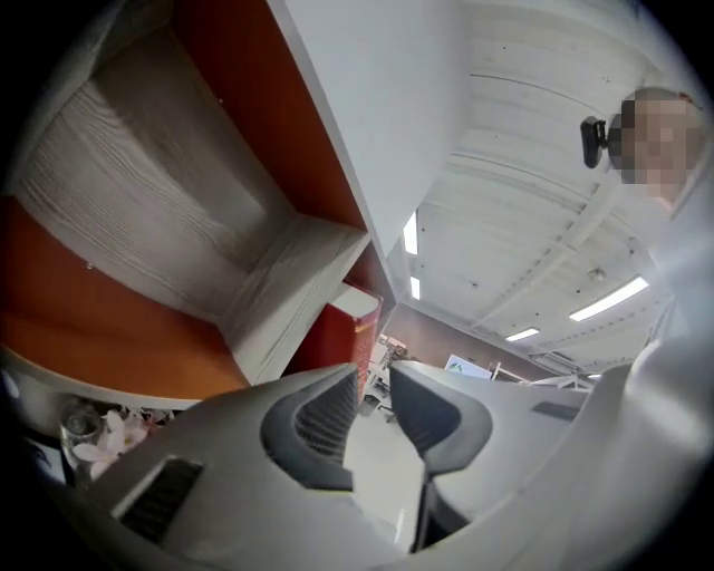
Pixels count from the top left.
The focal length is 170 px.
[request] Depth of the point at 219,384 from the viewer (inches)? Answer in JSON.
[reply] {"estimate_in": 4.0}
[request] 4.9 inches — is the red book closer than that to the camera? Answer in JSON.
[reply] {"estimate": false}
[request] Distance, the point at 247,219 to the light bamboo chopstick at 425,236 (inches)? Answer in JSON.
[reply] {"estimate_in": null}
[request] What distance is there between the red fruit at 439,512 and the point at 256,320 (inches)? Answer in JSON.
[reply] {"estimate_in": null}
